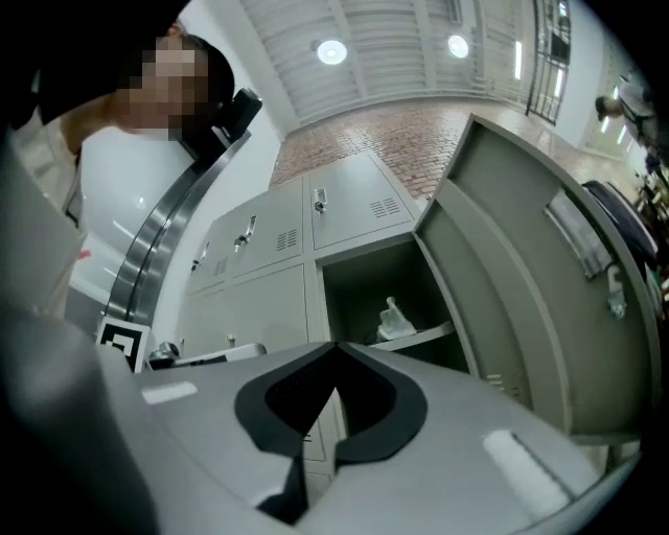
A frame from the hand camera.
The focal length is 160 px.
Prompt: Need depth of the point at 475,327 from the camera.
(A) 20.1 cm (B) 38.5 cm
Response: (A)

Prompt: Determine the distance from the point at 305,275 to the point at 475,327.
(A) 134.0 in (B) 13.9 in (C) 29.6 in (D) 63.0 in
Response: (B)

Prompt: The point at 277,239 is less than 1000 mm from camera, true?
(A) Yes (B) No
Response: (A)

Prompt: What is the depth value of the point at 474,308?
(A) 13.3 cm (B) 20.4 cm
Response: (B)

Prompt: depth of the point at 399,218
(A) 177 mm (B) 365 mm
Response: (B)

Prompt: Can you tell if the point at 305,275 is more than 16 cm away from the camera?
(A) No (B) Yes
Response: (B)

